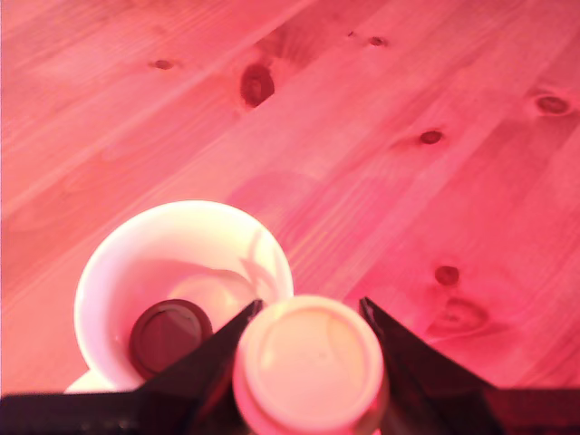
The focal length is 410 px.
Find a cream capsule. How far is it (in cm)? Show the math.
Location: (310, 367)
Edges: (235, 365), (384, 365)
Apparent size = 384 - 235 = 149 px
Physical size ≈ 3.1 cm
Depth = focal length · physical size / apparent size = 410 · 3.1 / 149 = 8.5 cm
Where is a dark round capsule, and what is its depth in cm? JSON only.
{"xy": [169, 334], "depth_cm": 18.1}
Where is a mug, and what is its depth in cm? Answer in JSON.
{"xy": [110, 272], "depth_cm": 16.6}
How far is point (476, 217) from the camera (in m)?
0.27
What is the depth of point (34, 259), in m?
0.24
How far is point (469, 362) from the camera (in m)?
0.23
